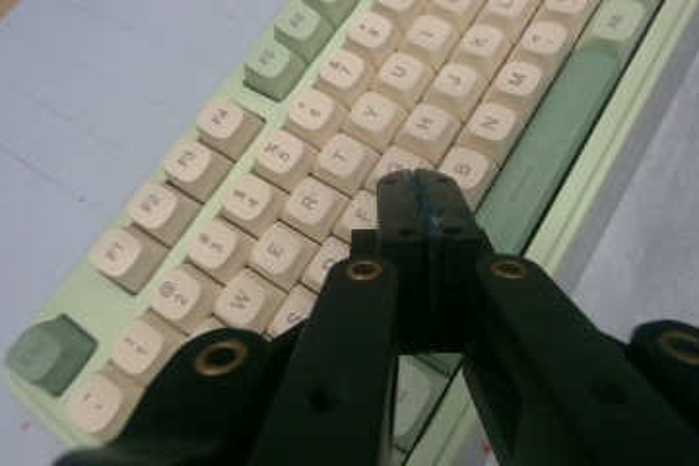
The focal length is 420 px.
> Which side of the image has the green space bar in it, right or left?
right
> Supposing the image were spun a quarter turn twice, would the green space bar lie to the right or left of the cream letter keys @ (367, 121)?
left
